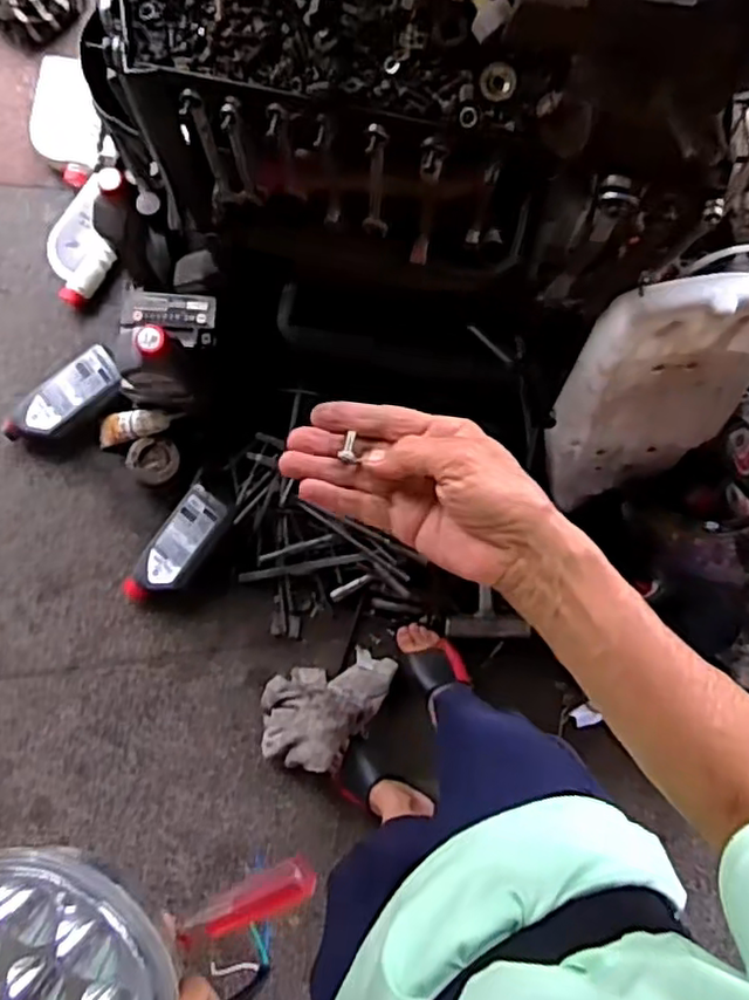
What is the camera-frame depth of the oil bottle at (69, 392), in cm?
135.7
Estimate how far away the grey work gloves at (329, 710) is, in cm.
127.0
